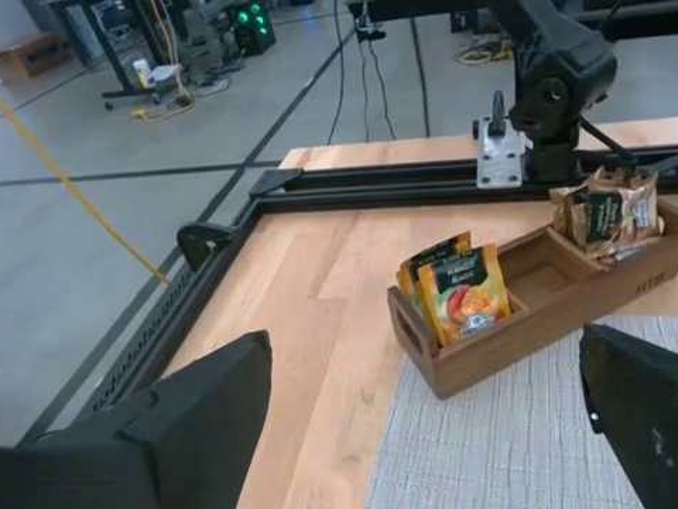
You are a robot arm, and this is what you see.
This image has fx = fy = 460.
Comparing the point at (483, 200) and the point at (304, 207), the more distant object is the point at (304, 207).
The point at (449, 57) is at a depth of 3.494 m.
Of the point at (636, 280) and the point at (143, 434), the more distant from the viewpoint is the point at (636, 280).
